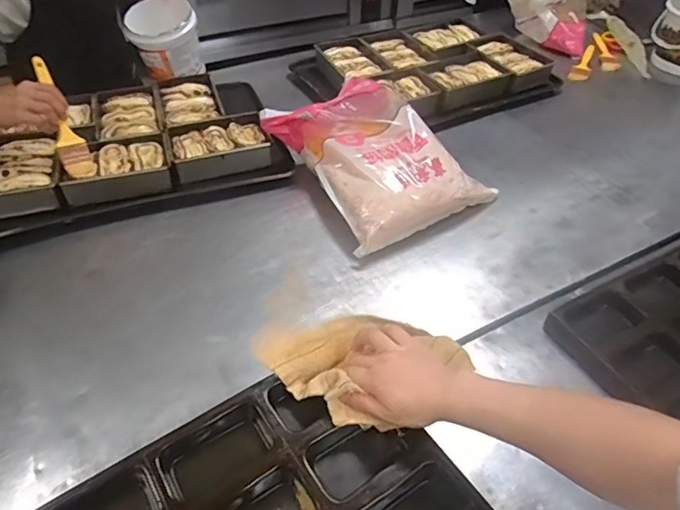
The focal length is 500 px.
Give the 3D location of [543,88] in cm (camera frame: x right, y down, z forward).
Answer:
(49.4, -40.6, 122.5)

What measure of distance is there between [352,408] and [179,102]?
0.80 m

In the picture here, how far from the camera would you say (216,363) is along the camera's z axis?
0.70 m

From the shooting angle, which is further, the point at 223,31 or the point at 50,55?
the point at 223,31

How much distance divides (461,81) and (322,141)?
1.425 ft

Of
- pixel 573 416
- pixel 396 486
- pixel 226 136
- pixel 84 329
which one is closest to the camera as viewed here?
pixel 573 416

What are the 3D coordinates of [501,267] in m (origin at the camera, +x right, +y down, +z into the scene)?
(0.273, 0.020, 0.861)

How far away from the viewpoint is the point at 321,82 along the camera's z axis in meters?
1.23

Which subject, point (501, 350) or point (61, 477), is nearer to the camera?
point (61, 477)

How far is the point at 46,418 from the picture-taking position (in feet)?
2.08

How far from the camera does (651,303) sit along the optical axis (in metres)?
0.86

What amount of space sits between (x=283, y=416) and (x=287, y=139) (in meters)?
0.56

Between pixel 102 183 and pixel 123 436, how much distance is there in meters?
0.47

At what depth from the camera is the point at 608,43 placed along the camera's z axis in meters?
1.46

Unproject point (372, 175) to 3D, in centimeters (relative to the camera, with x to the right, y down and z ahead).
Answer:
(5.6, -13.7, 86.7)

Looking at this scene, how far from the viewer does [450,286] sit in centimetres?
82.2

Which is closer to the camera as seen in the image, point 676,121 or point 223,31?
point 676,121

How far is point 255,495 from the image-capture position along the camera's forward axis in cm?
53.7

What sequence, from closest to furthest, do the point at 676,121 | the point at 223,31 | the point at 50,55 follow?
the point at 50,55, the point at 676,121, the point at 223,31

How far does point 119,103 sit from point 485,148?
30.97 inches

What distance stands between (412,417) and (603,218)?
0.64 metres

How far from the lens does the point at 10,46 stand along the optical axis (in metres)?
1.15

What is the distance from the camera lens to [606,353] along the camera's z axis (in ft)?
2.67
